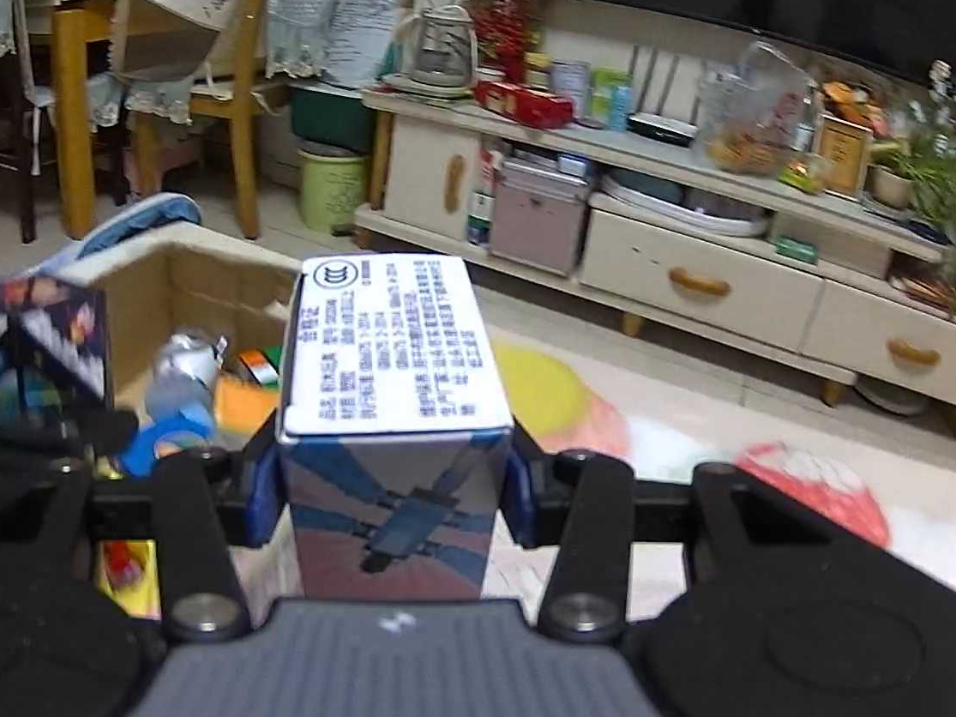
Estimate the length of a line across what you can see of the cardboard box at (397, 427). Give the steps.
True span: about 3.8 cm
Endpoints: (278, 427), (511, 427)
Span in pixels = 511 - 278 = 233 px
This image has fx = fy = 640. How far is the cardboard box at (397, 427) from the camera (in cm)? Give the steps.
Depth = focal length * true span / span in pixels = 640 * 3.8 / 233 = 10.4 cm
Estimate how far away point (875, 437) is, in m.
0.97
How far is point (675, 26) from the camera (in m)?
1.28
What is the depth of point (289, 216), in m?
1.75
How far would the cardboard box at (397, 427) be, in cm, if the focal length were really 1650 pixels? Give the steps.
Depth = focal length * true span / span in pixels = 1650 * 3.8 / 233 = 26.9 cm
